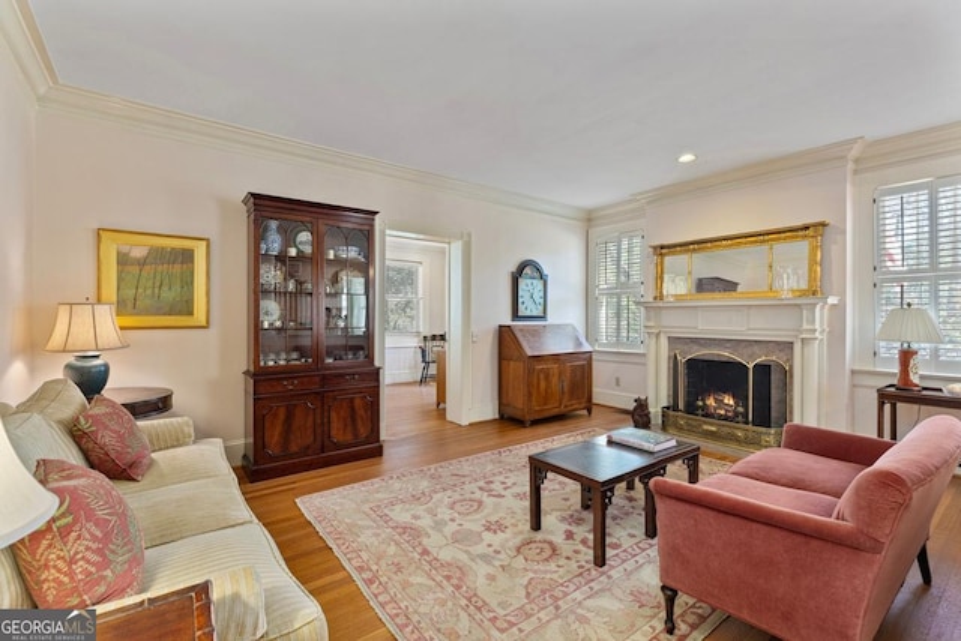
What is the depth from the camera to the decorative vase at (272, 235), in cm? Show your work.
Edge pixels: (273, 219), (271, 255)
True size across the view ≈ 29.0 cm
Apparent size = √((273 - 271)² + (255 - 219)²) = 36 px
Focal length ≈ 460 px
Distance from the camera = focal length × true size / apparent size = 460 × 29.0 / 36 = 370.6 cm
